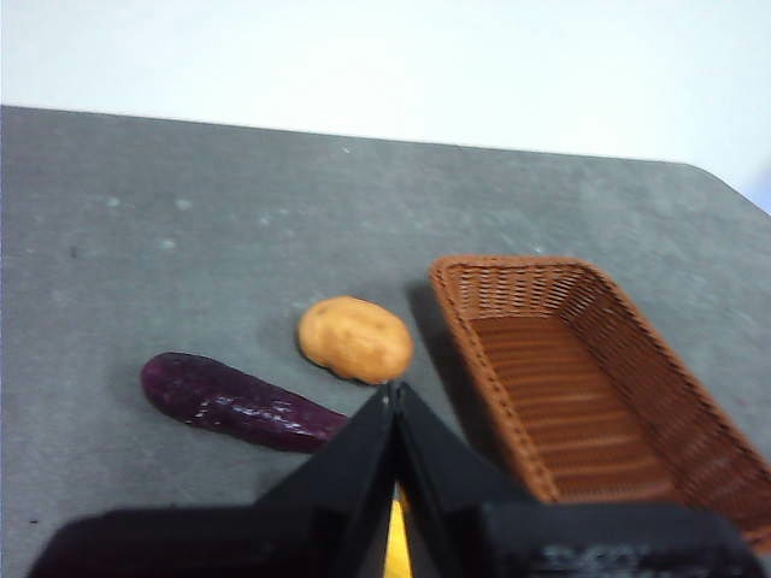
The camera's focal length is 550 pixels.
> which is farther from the gripper fingertips, the basket @ [577, 375] or the eggplant @ [234, 402]?
basket
> In the picture, would the eggplant @ [234, 402] be moved right or left to get to the potato @ [354, 338]?
right
> Does 8 inches of forward motion overshoot the potato @ [354, 338], in terms of where the gripper's fingertips end up?
nope
